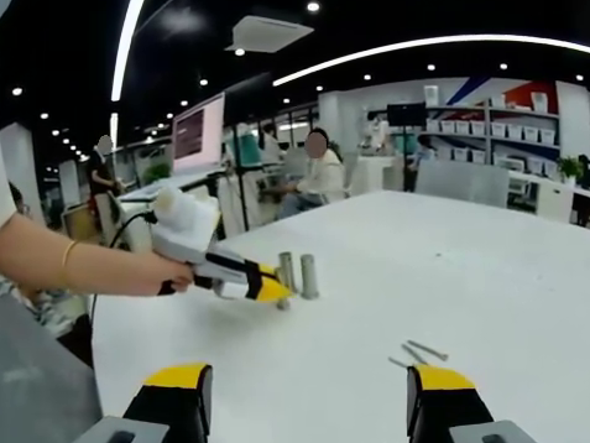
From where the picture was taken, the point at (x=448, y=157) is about 461.5 cm away.
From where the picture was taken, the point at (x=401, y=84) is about 499.9 cm away.
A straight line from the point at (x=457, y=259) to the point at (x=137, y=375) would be 55.6 cm long.
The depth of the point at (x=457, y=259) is 43.7 cm.
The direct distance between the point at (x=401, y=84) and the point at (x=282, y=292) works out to 615.1 cm.
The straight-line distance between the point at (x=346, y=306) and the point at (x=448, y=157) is 544.7 cm.
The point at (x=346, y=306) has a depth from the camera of 34.4 cm.
